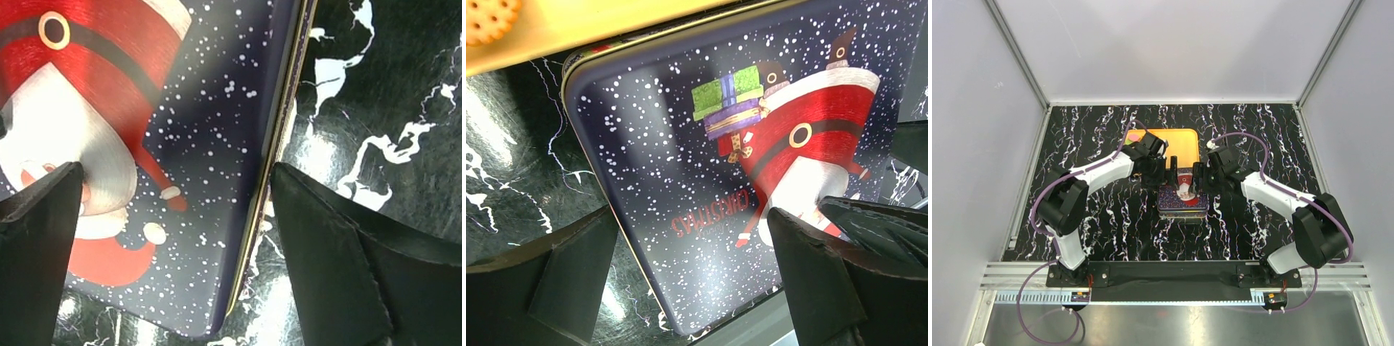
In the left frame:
How far apart are the jaw tips and the lid located at x=103, y=31? I need it in m.
0.056 m
